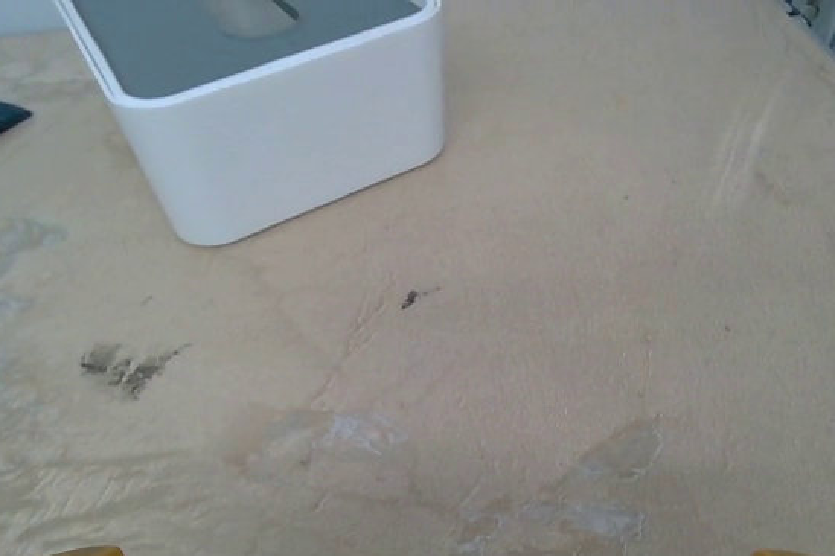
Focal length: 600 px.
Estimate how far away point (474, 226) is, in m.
0.232
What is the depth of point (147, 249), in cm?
23.5
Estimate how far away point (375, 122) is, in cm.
22.7
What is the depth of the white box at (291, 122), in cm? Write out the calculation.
Actual size ≈ 12.1 cm
Edge pixels: (119, 122), (444, 122)
Size in pixels = 444 - 119 = 325 px
Distance from the camera = focal length · actual size / size in pixels = 600 · 12.1 / 325 = 22.3 cm
